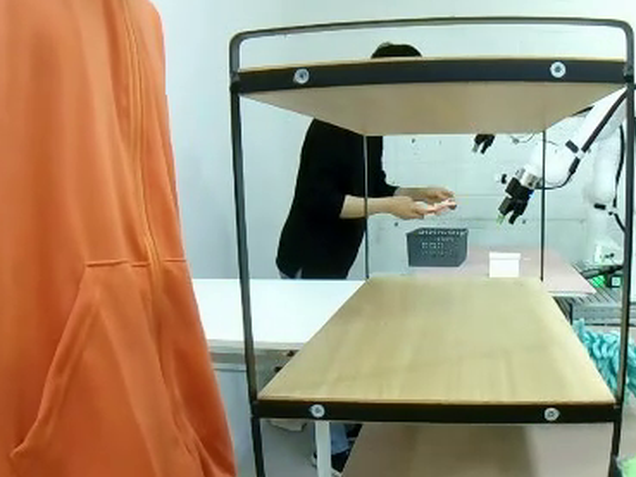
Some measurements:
I want the one farther from the camera, pixel (x=304, y=49) or pixel (x=214, y=154).
Answer:
Pixel (x=304, y=49).
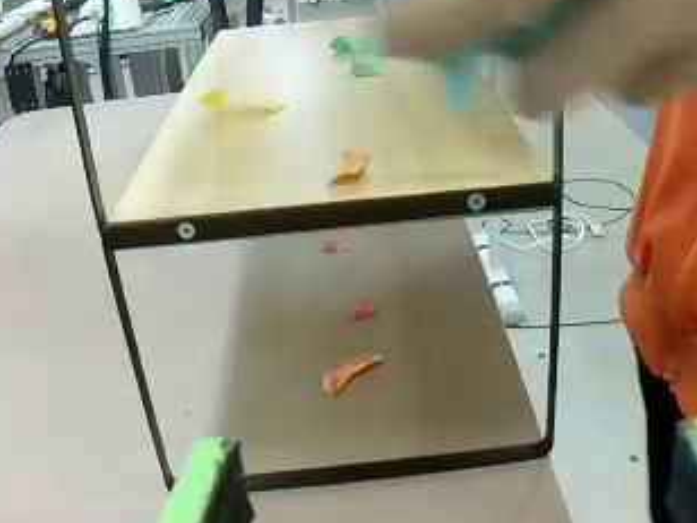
I want the one farther from the camera, pixel (x=625, y=519) or pixel (x=50, y=347).
Answer:
Pixel (x=625, y=519).
